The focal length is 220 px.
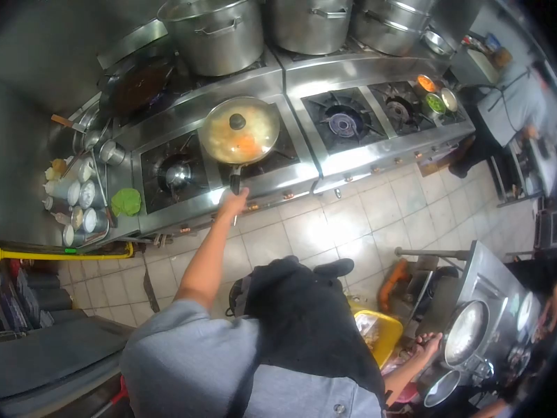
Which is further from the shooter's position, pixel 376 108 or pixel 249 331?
pixel 376 108

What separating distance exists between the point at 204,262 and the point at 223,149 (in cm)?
46.7

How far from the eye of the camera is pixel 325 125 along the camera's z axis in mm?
857

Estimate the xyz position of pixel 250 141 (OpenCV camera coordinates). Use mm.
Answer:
(-98, -240, 733)

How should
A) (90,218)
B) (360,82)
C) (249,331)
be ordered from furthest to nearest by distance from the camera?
(360,82), (90,218), (249,331)

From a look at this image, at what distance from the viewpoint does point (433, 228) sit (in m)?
1.468

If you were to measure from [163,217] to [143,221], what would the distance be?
0.107m

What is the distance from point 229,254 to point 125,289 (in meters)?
1.023

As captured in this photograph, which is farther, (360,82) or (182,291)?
(360,82)

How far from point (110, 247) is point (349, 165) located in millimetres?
1543

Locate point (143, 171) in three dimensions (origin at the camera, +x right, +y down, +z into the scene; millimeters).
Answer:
(-600, -170, 815)

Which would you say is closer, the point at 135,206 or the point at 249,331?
the point at 249,331

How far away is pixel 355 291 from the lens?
56.19 inches

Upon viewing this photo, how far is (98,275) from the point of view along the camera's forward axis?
141.3 cm

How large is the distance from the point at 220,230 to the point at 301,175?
0.422m

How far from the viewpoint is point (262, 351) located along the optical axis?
20.2 centimetres

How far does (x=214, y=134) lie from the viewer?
75.8 cm

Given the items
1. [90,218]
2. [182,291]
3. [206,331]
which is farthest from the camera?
[90,218]

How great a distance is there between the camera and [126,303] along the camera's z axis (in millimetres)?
1410

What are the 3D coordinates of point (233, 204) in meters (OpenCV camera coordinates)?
(-0.123, -0.011, 0.579)

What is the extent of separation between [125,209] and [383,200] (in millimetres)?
1673

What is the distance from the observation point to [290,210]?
1.500m

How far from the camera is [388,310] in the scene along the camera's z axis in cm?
130.4
